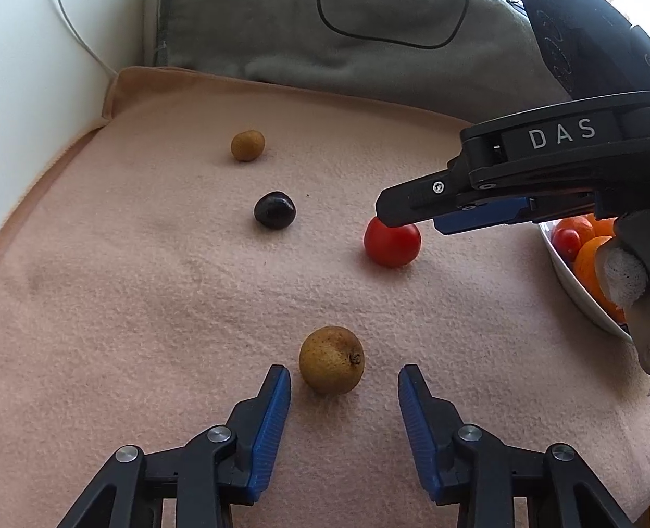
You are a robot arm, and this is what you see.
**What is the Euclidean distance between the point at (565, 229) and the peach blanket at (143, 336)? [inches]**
About 11.4 inches.

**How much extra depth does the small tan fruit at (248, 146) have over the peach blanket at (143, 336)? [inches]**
About 3.9 inches.

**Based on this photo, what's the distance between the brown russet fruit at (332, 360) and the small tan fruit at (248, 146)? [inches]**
About 7.1 inches.

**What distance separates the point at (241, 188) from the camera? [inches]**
About 8.3 inches.

